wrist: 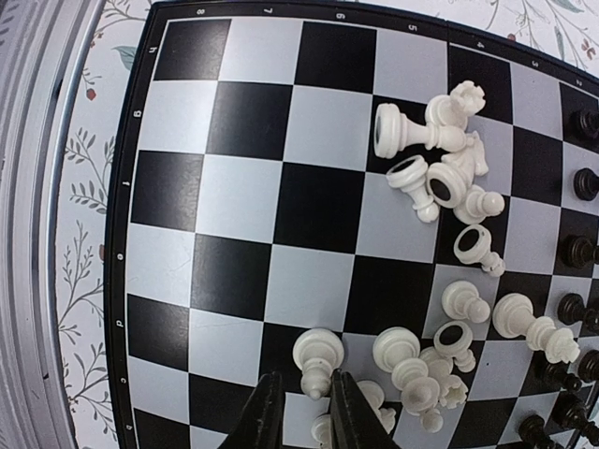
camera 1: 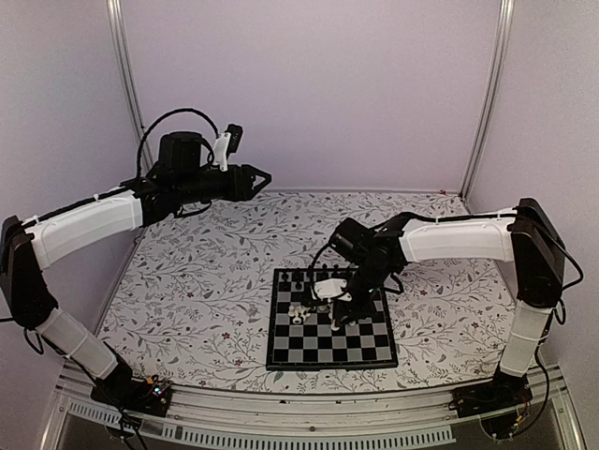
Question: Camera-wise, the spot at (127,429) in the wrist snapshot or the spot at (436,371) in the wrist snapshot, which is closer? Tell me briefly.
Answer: It's the spot at (436,371) in the wrist snapshot.

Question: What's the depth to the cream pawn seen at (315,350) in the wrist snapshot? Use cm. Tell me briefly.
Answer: About 11.0 centimeters from the camera.

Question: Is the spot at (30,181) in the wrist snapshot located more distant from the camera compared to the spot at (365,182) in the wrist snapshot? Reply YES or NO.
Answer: YES

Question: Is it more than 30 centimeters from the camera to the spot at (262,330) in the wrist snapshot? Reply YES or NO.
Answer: NO

